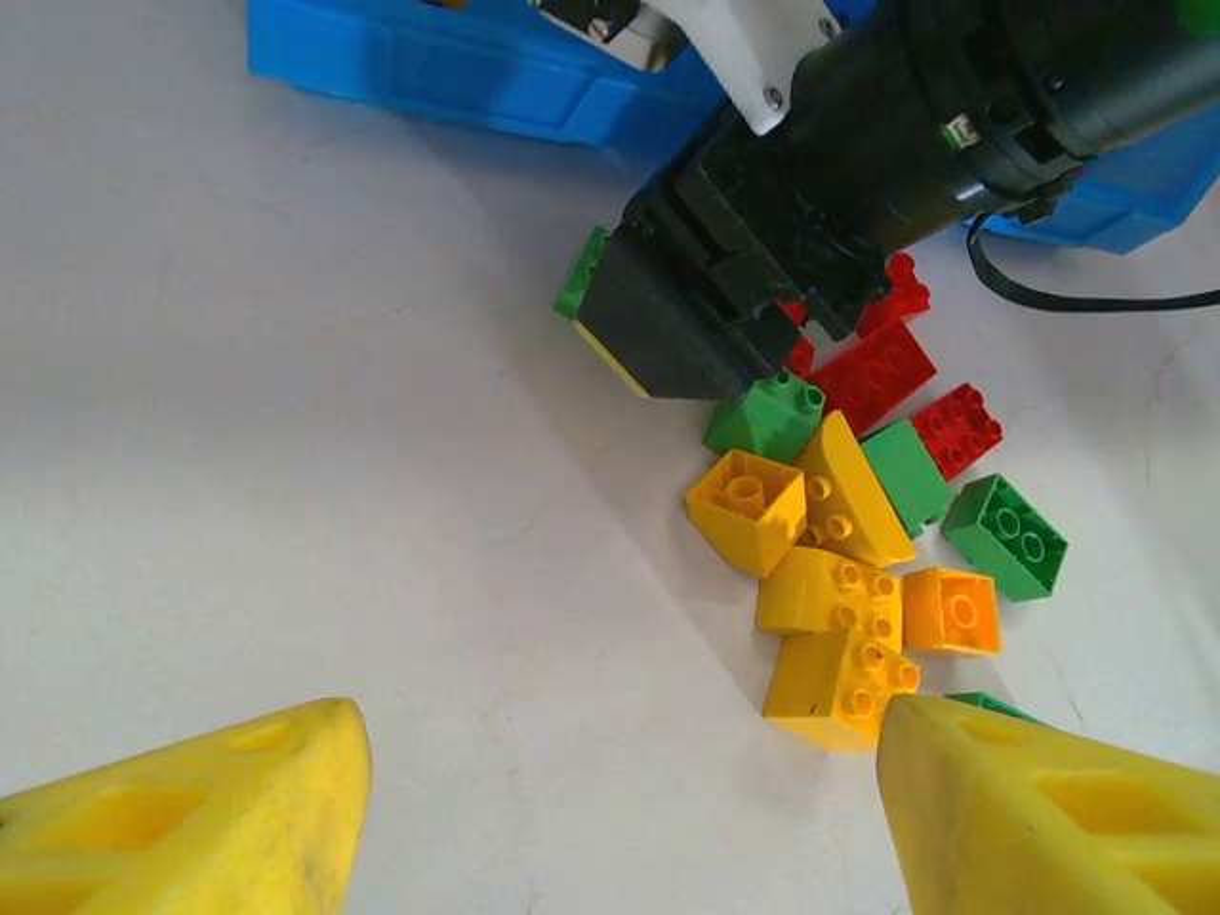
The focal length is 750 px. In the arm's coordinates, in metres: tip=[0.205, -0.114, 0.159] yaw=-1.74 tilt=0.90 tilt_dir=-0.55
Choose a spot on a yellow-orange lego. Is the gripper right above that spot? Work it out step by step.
Yellow-orange lego: pixel (748, 506)
Where the gripper would land: (411, 741)
Gap right in the picture ≈ 0.108 m
Gap up in the picture ≈ 0.079 m
Picture right, in the arm's axes = (cos(yaw), sin(yaw)) = (cos(-1.74), sin(-1.74)) = (-0.168, -0.986)
Picture up, in the arm's axes = (-sin(yaw), cos(yaw)) = (0.986, -0.168)
Move = gap right × picture right + gap up × picture up = 0.108 × (-0.168, -0.986) + 0.079 × (0.986, -0.168) = (0.060, -0.120) m
New position = tip + move = (0.205, -0.114) + (0.060, -0.120) = (0.265, -0.234) m
Length of the move = √(0.060² + (-0.120)²) = 0.134 m
Lined up (within 0.02 m)? 0.134 ≥ 0.02, so no
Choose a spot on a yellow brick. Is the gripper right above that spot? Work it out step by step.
Yellow brick: pixel (820, 591)
Where the gripper would land: (411, 741)
Gap right in the picture ≈ 0.141 m
Gap up in the picture ≈ 0.050 m
Picture right, in the arm's axes = (cos(yaw), sin(yaw)) = (cos(-1.74), sin(-1.74)) = (-0.168, -0.986)
Picture up, in the arm's axes = (-sin(yaw), cos(yaw)) = (0.986, -0.168)
Move = gap right × picture right + gap up × picture up = 0.141 × (-0.168, -0.986) + 0.050 × (0.986, -0.168) = (0.026, -0.147) m
New position = tip + move = (0.205, -0.114) + (0.026, -0.147) = (0.231, -0.261) m
Length of the move = √(0.026² + (-0.147)²) = 0.149 m
Lined up (within 0.02 m)? 0.149 ≥ 0.02, so no
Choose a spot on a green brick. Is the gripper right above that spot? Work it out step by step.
Green brick: pixel (994, 525)
Where the gripper would land: (411, 741)
Gap right in the picture ≈ 0.235 m
Gap up in the picture ≈ 0.085 m
Picture right, in the arm's axes = (cos(yaw), sin(yaw)) = (cos(-1.74), sin(-1.74)) = (-0.168, -0.986)
Picture up, in the arm's axes = (-sin(yaw), cos(yaw)) = (0.986, -0.168)
Move = gap right × picture right + gap up × picture up = 0.235 × (-0.168, -0.986) + 0.085 × (0.986, -0.168) = (0.044, -0.246) m
New position = tip + move = (0.205, -0.114) + (0.044, -0.246) = (0.249, -0.360) m
Length of the move = √(0.044² + (-0.246)²) = 0.250 m
Lined up (within 0.02 m)? 0.250 ≥ 0.02, so no
